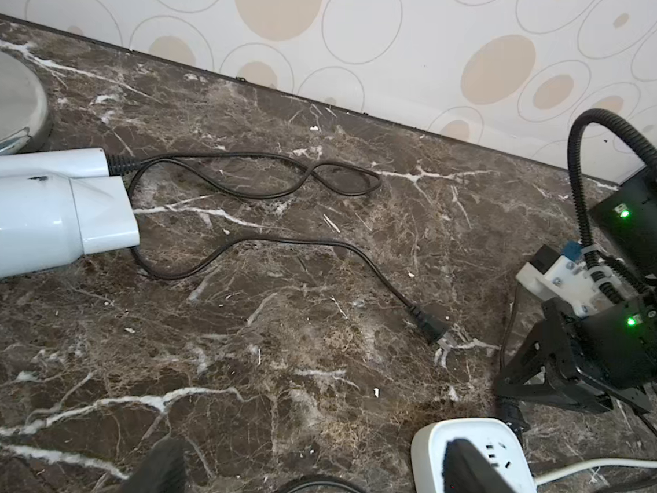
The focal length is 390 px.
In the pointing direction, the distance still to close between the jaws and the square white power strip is 6 in.
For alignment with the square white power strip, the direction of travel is right.
